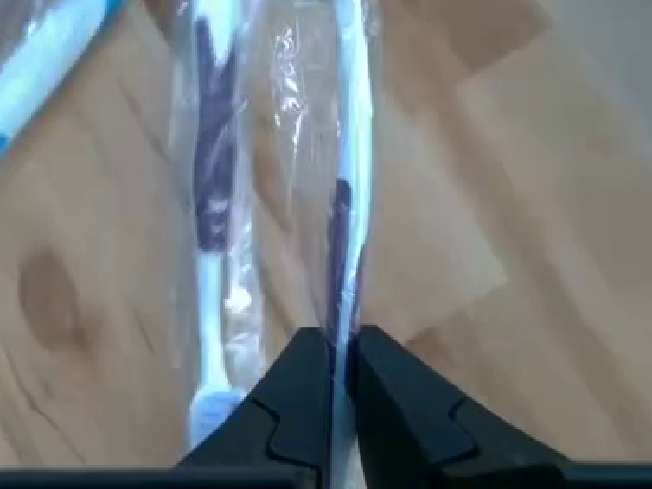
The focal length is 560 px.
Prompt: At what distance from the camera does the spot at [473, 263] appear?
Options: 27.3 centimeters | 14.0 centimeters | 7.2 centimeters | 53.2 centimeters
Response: 14.0 centimeters

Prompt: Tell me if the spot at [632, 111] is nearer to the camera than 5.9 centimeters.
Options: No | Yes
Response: No

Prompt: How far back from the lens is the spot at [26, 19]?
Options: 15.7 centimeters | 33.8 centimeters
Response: 15.7 centimeters

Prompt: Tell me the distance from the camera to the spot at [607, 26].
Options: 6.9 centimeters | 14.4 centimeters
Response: 14.4 centimeters

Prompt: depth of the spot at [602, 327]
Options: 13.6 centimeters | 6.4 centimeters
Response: 13.6 centimeters

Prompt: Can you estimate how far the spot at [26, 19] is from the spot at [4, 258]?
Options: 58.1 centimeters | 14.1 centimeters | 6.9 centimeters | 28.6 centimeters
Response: 6.9 centimeters

